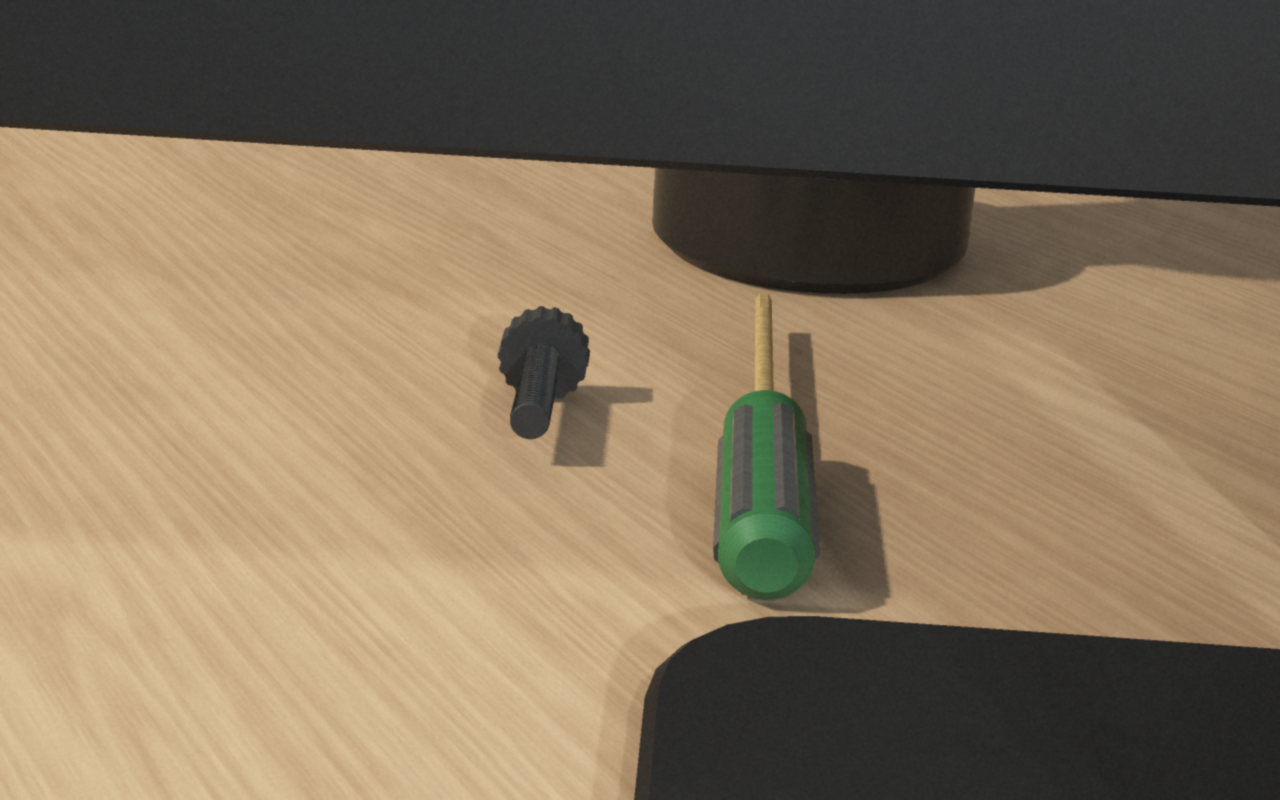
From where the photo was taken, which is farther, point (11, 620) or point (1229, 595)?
point (1229, 595)

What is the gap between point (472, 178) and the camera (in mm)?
520

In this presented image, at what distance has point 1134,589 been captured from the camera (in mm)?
308

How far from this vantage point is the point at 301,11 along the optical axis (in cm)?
15.4

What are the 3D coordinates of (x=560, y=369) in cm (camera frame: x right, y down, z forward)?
(-1.7, -0.6, 36.8)

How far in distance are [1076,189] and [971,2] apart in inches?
0.78

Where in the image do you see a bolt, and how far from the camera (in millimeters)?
(541, 365), 355 millimeters

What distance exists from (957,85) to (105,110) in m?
0.08

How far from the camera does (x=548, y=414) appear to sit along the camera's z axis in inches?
13.36

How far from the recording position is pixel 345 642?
0.918ft

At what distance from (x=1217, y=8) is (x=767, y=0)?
38mm

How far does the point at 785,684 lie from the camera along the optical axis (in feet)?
0.84

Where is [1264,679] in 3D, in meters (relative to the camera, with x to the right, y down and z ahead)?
(0.094, 0.042, 0.264)

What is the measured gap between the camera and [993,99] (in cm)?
15.4

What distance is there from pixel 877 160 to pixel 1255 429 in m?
0.25

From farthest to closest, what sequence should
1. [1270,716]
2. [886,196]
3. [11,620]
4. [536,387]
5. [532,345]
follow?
[886,196], [532,345], [536,387], [11,620], [1270,716]

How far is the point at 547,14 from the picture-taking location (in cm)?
15.3

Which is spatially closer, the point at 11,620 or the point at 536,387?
the point at 11,620
